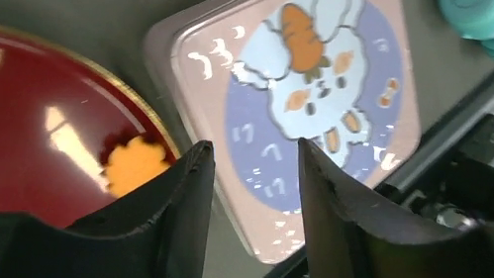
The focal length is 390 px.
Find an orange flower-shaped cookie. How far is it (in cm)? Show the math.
Pixel: (136, 162)
Endpoints: (107, 178), (162, 147)
Size in the image = √((162 − 107)² + (178 − 147)²) = 63 px
Physical size ≈ 4.2 cm
Distance from the camera = focal length × physical size ÷ size in the image = 390 × 4.2 ÷ 63 = 26.0 cm
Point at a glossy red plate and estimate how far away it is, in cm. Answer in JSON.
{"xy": [31, 118], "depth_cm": 23.6}
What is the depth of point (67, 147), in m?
0.25
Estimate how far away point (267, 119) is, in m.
0.26
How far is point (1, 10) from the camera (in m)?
0.22
